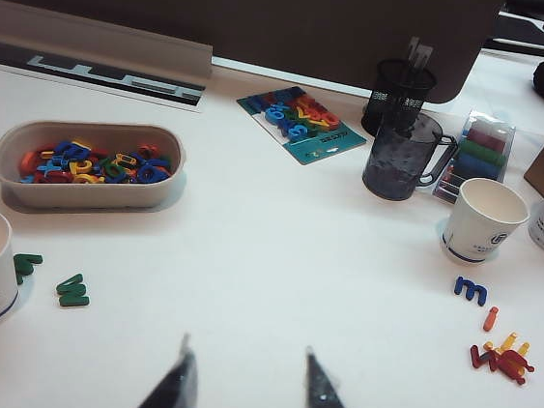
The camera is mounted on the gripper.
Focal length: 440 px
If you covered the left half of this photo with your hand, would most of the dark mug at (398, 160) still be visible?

yes

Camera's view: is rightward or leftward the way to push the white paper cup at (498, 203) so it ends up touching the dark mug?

leftward

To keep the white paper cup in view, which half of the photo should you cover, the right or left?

left

